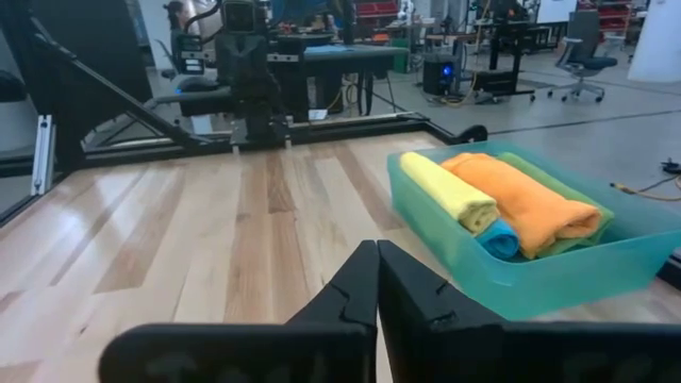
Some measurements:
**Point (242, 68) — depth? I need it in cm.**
52.5 cm

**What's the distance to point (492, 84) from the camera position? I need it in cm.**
358.9 cm

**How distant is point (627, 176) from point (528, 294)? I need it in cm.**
242.3 cm

